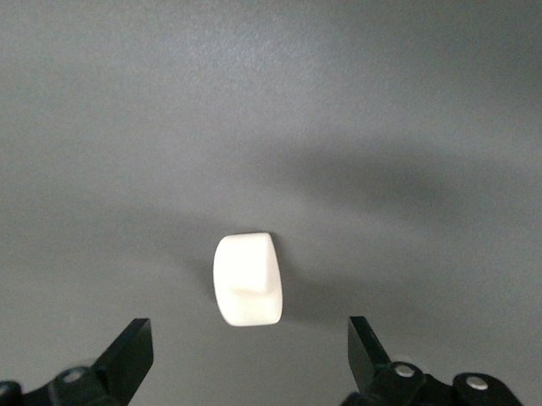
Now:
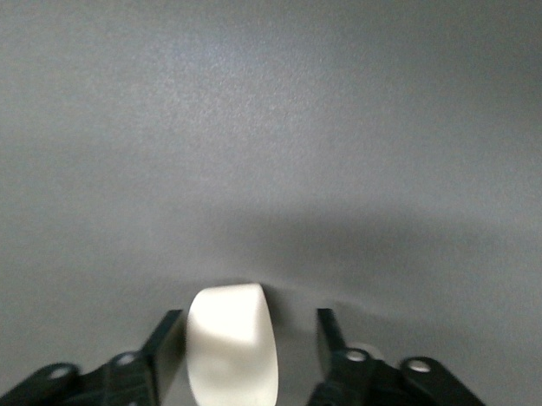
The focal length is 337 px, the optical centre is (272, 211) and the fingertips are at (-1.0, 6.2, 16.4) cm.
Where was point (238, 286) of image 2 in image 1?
[251, 235]
